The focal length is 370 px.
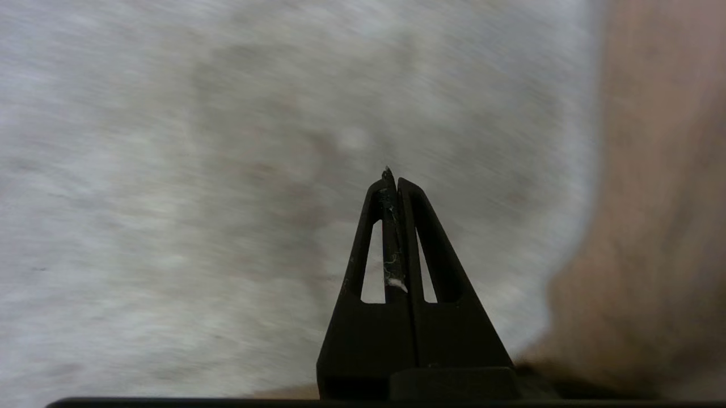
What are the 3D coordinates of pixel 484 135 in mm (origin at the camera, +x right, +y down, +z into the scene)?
(94, -56, 272)

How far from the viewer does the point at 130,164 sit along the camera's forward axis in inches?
10.10

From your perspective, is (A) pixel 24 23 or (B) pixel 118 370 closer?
(A) pixel 24 23

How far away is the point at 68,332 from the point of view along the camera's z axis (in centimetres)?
35.2

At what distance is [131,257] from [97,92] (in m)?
0.140

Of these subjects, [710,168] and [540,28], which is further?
[710,168]

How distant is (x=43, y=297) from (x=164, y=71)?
0.248 metres

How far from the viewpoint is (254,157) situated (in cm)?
26.3

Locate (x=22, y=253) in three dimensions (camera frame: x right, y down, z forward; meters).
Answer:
(-0.270, 0.034, 0.294)

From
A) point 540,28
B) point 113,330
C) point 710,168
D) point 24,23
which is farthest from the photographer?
point 113,330

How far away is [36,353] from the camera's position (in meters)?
0.365

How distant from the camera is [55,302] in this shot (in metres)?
0.328

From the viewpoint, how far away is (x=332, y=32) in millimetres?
226

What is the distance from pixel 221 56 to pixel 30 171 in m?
0.161

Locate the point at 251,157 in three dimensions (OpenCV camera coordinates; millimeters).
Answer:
(-76, -38, 263)

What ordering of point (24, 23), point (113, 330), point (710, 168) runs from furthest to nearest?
point (113, 330) > point (710, 168) > point (24, 23)

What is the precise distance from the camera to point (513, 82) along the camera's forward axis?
25.6cm

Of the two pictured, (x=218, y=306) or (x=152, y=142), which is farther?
(x=218, y=306)

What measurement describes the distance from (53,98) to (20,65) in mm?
22

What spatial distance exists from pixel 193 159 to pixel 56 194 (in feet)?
0.348

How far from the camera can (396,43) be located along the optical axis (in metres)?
0.236

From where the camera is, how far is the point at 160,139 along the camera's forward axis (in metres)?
0.249

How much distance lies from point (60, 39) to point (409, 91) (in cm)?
20.6
